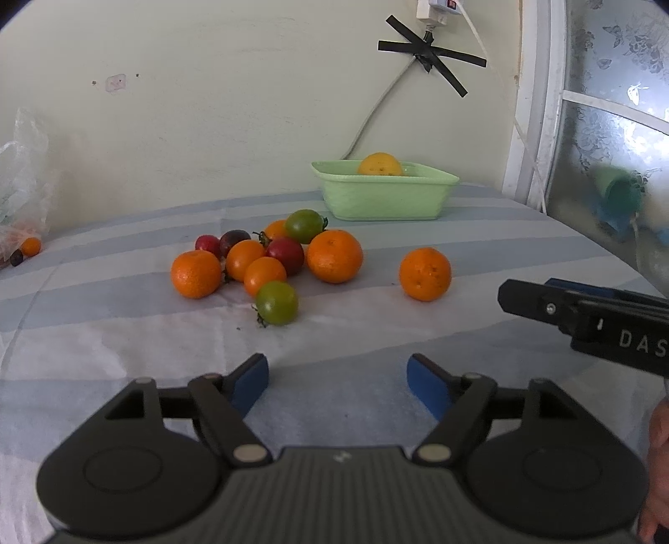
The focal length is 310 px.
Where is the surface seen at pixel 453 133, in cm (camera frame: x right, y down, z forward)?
(21.2, -29.1, 52.0)

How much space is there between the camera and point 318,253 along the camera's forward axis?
21.9 cm

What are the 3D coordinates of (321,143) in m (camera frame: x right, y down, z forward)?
(-0.033, -0.228, 0.464)

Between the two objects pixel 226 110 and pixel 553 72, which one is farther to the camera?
pixel 553 72

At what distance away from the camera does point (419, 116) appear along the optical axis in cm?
48.3

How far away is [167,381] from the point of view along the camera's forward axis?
0.484 feet

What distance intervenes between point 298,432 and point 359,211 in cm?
26.0

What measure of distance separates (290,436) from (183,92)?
1.516 feet

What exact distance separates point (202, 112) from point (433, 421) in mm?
472

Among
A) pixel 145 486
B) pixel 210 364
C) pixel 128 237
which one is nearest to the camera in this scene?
pixel 145 486

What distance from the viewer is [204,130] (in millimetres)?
392

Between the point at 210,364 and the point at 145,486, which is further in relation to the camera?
the point at 210,364

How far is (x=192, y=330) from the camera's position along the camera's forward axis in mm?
183

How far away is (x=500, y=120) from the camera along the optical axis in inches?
20.88

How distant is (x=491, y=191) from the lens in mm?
537

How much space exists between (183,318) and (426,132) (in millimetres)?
506

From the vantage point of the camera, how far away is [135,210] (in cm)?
41.3

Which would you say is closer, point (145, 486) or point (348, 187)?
point (145, 486)

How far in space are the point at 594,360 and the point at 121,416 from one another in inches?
10.50

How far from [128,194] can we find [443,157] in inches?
22.18

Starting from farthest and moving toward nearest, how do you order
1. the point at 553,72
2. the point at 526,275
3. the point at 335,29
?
the point at 553,72 > the point at 335,29 > the point at 526,275

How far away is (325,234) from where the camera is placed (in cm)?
22.5

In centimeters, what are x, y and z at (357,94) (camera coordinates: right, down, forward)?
(2.5, -30.7, 43.5)
